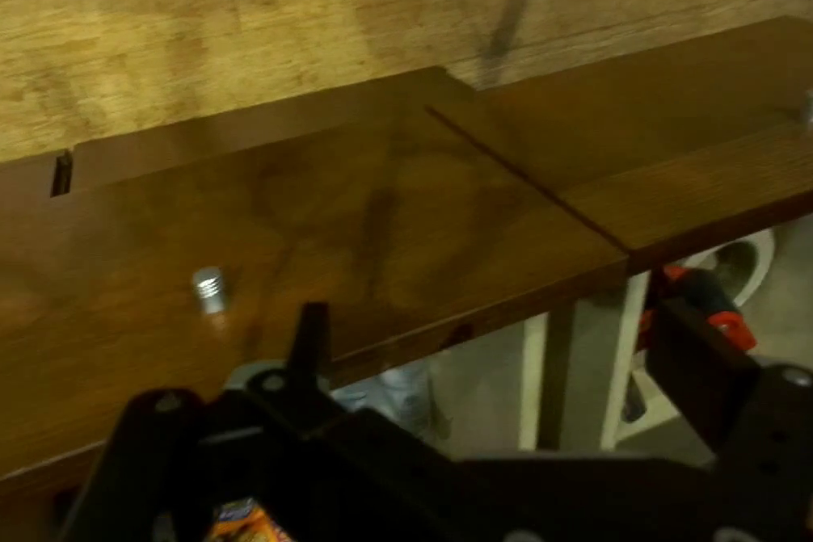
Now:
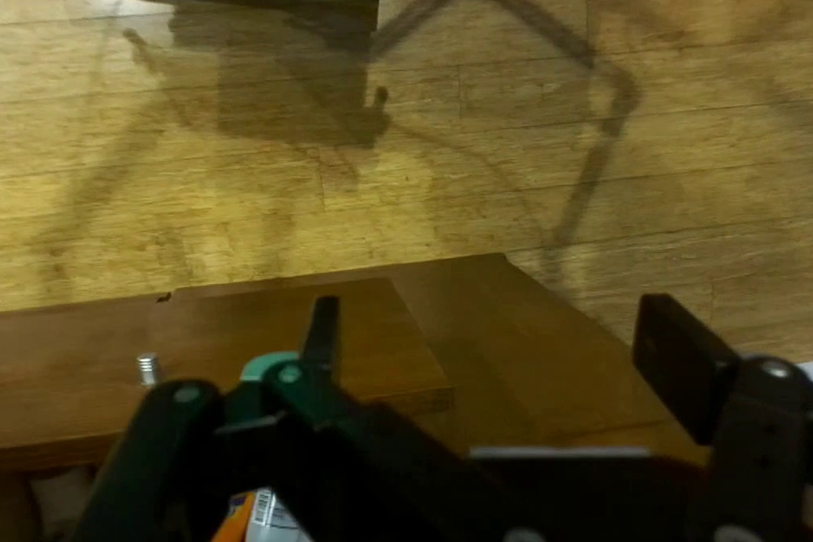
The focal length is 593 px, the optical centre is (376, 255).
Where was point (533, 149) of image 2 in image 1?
out of view
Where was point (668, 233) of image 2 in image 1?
[603, 30]
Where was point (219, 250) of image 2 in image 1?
[118, 91]
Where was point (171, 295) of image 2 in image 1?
[71, 154]
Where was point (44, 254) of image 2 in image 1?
out of view
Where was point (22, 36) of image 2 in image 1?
out of view
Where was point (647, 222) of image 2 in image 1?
[584, 18]
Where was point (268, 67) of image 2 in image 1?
out of view
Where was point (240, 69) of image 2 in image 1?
out of view
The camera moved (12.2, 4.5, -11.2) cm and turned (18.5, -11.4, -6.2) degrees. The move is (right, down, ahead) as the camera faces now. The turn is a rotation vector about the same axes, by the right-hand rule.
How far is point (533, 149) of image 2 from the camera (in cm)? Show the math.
Match in image 1: out of view, so can't triangulate
Depth: about 135.3 cm
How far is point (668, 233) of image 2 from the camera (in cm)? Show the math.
Match in image 1: (603, 30)
Lens distortion: small
With the camera's turn undone = (603, 30) rotated by (-18.5, 11.4, 6.2) degrees = (746, 252)
Shift in x = 746 - 668 = 78 px
Pixels from centre = 746 - 376 = 370 px
Depth = (focal length * move right - pixels from centre * move ahead) / shift = (593 * 12.2 - 370 * (-11.2)) / 78 = (7234.6 - (-4144)) / 78 = 11378.6 / 78 = 145.9 cm
